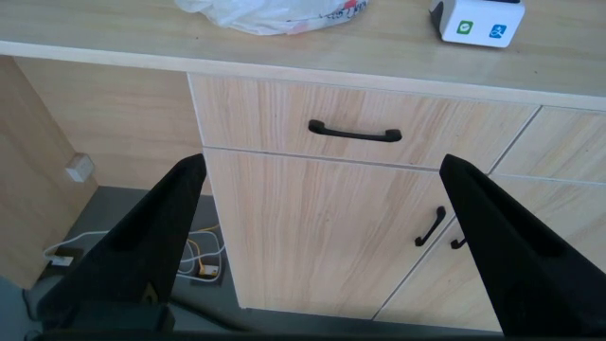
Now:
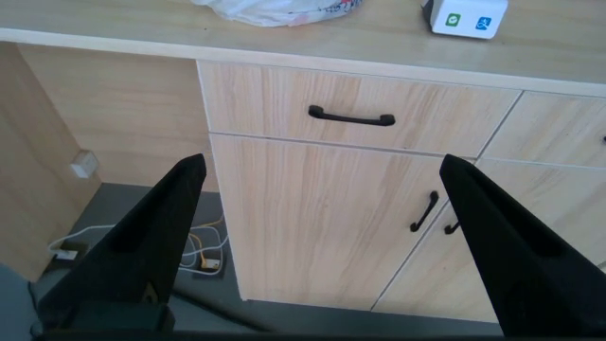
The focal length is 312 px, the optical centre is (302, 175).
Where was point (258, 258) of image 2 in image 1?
[257, 269]
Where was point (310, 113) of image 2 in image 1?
[310, 128]
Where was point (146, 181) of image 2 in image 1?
[143, 185]
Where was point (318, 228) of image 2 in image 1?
[319, 241]
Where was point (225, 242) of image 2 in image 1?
[223, 249]
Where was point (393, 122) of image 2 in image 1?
[399, 138]
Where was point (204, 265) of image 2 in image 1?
[202, 272]
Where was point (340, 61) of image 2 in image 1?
[343, 73]
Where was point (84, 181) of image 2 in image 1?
[80, 185]
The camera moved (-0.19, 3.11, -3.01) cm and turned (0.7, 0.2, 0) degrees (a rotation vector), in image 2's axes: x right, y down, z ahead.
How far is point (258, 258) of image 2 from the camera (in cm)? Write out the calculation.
Same point in image 1: (257, 269)
Lens distortion: small
With the camera's turn undone = (257, 269) rotated by (-0.7, -0.2, 0) degrees = (256, 273)
Parallax in y = 273 - 258 = 15 px
Pixels from centre = 273 - 175 = 98 px
Depth = (focal length · move down - pixels from centre · move ahead) / parallax = (312 · 3.11 - 98 · (-3.01)) / 15 = (970.32 - (-294.98)) / 15 = 1265.3 / 15 = 84.4 cm
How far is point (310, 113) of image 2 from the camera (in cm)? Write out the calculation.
Same point in image 1: (310, 128)
Lens distortion: small
With the camera's turn undone = (310, 128) rotated by (-0.7, -0.2, 0) degrees = (309, 132)
Parallax in y = 132 - 113 = 19 px
Pixels from centre = 132 - 175 = -43 px
Depth = (focal length · move down - pixels from centre · move ahead) / parallax = (312 · 3.11 - (-43) · (-3.01)) / 19 = (970.32 - 129.43) / 19 = 840.89 / 19 = 44.3 cm
